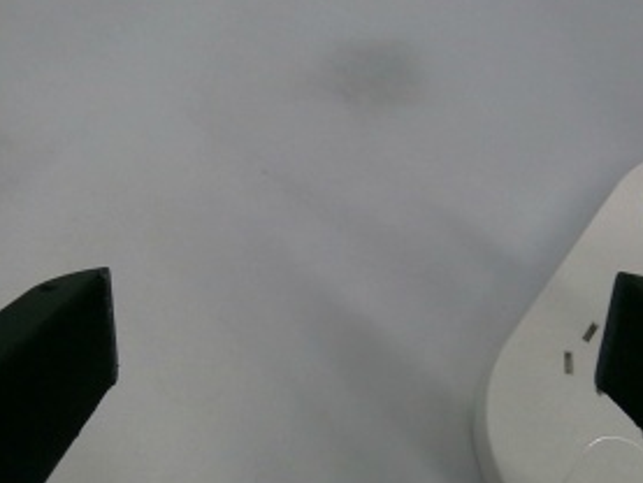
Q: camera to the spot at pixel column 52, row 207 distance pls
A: 272 mm
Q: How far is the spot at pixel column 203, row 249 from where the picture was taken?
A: 248 mm
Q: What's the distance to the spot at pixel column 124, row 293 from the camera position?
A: 242 mm
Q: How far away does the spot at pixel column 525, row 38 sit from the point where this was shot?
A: 284 mm
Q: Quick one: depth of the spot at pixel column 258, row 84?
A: 295 mm
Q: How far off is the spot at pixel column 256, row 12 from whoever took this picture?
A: 324 mm
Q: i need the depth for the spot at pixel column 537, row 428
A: 165 mm
